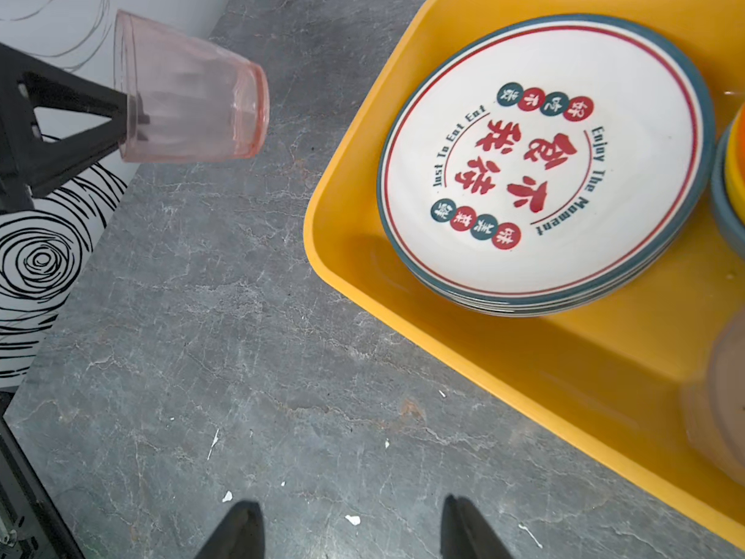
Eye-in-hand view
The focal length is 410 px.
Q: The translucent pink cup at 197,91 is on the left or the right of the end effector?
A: Left.
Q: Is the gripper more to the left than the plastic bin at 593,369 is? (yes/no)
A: Yes.
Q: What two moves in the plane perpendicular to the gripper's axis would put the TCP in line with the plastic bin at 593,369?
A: 15.1 cm right, then 6.9 cm down.
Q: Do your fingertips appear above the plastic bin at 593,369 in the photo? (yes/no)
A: No.
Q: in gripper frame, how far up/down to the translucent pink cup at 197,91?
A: 7.3 cm up.
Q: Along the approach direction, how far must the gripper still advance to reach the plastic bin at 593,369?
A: Approx. 13.8 cm.
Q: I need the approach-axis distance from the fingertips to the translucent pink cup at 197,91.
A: Approx. 20.8 cm.
